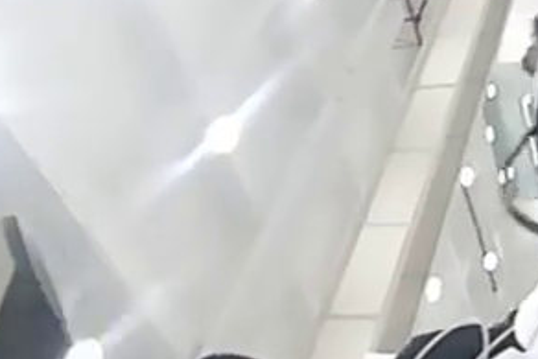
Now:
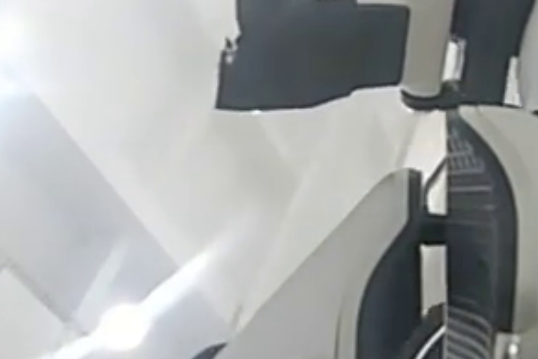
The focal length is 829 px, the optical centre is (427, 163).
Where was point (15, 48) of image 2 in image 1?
out of view
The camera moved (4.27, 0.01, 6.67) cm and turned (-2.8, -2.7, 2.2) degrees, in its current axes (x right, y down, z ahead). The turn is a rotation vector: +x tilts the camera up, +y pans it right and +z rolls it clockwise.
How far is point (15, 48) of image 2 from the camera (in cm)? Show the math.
Match in image 1: out of view, so can't triangulate
Depth ~ 449.2 cm
